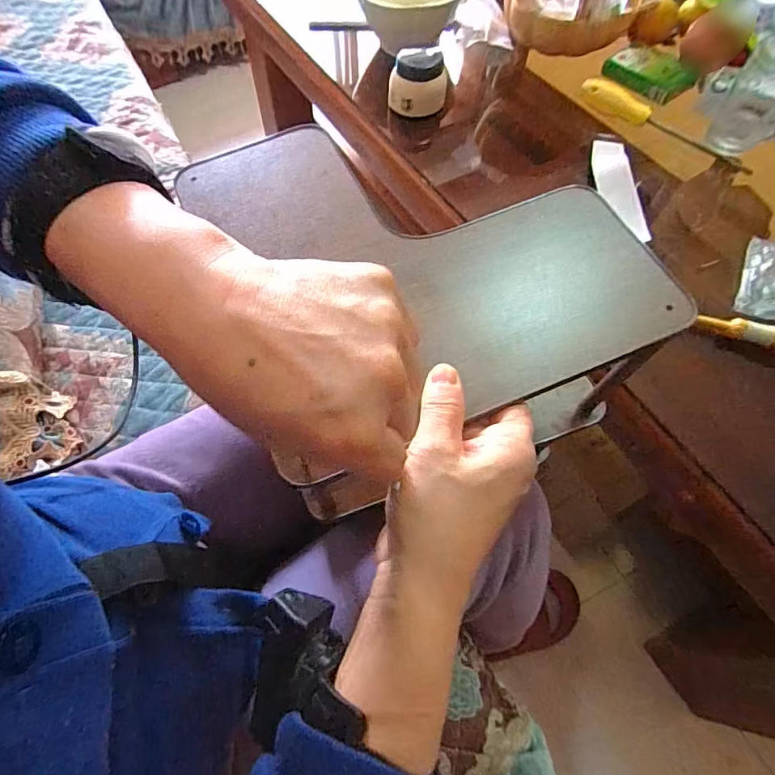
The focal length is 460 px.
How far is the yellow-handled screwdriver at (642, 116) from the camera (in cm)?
64.9
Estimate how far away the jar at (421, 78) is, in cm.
69.1
